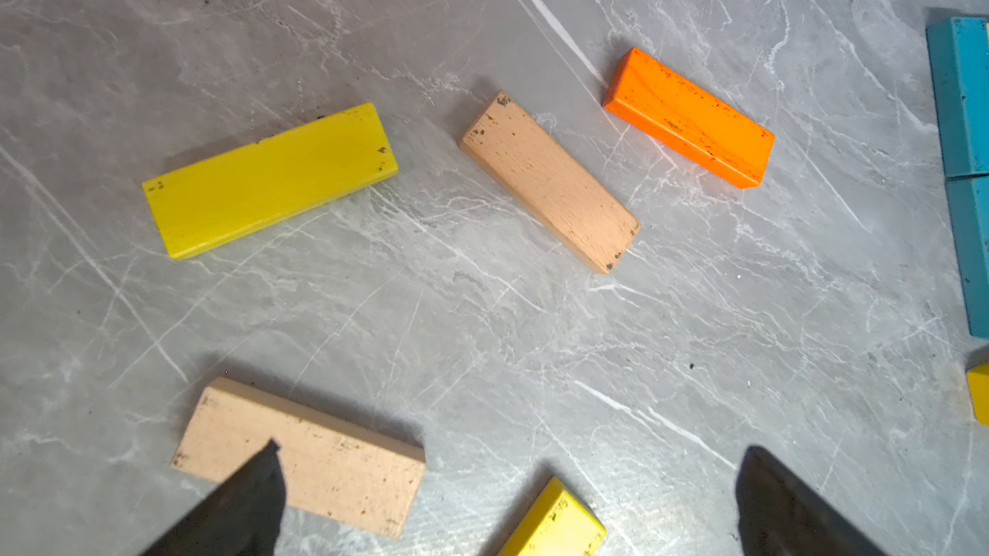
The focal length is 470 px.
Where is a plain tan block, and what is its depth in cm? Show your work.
Location: (351, 473)
Edge pixels: (190, 419), (413, 500)
Size in pixels = √((413 - 190)² + (500 - 419)²) = 237 px
Real size ≈ 8.8 cm
Distance from the camera = focal length × real size / size in pixels = 470 × 8.8 / 237 = 17.5 cm
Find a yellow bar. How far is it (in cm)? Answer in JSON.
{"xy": [235, 193], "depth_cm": 18.0}
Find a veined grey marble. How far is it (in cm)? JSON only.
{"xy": [87, 46], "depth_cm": 18.5}
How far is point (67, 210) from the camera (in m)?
0.18
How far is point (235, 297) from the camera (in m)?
0.19
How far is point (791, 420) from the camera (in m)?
0.25
